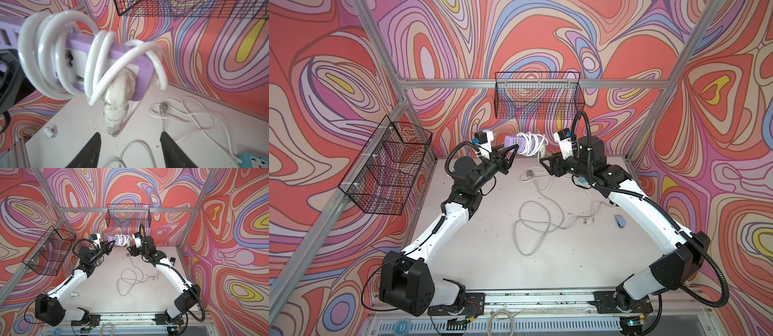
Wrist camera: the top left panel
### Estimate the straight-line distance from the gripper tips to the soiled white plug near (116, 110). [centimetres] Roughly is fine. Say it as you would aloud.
four centimetres

